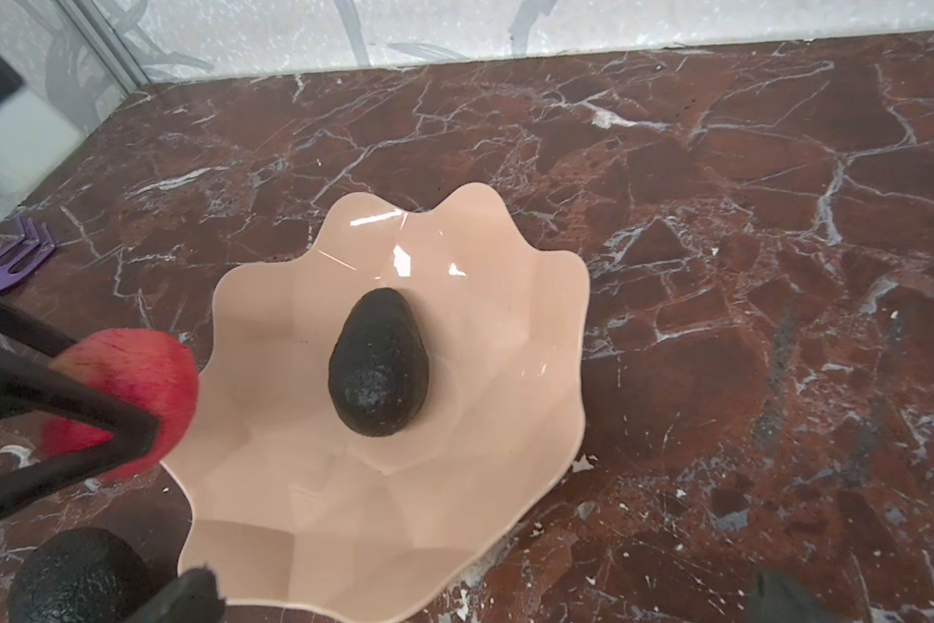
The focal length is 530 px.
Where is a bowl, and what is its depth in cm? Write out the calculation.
Location: (340, 525)
Endpoints: (323, 613), (448, 197)
Size in the image = sqrt((448 - 323)^2 + (613 - 197)^2) = 434 px
True size: about 23.6 cm
Depth = focal length * true size / size in the image = 530 * 23.6 / 434 = 28.8 cm
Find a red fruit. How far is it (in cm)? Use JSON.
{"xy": [129, 363], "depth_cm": 21.7}
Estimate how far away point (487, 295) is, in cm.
34.7
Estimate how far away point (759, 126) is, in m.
0.419
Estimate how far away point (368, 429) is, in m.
0.297
